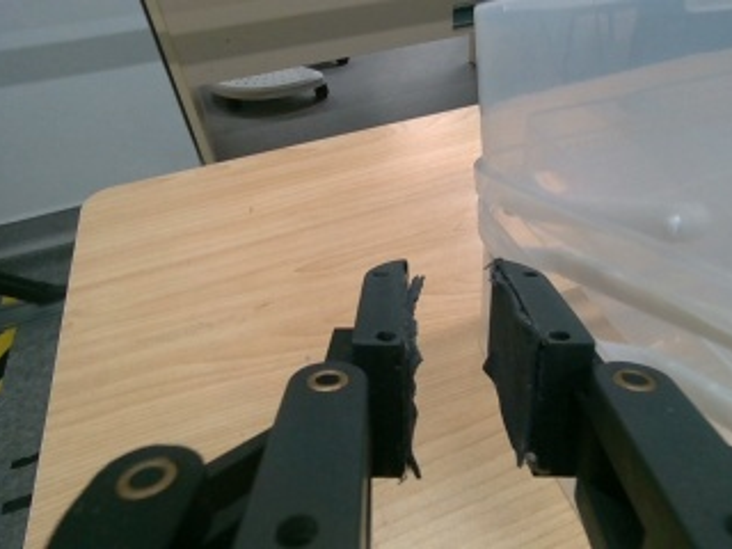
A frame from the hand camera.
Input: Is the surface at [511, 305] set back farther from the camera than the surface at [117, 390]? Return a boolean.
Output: false
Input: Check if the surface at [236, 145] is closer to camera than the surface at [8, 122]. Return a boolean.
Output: false
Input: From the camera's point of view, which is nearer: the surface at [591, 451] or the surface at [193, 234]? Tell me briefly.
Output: Going with the surface at [591, 451].
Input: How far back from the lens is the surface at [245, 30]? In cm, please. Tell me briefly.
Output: About 129.9 cm from the camera.
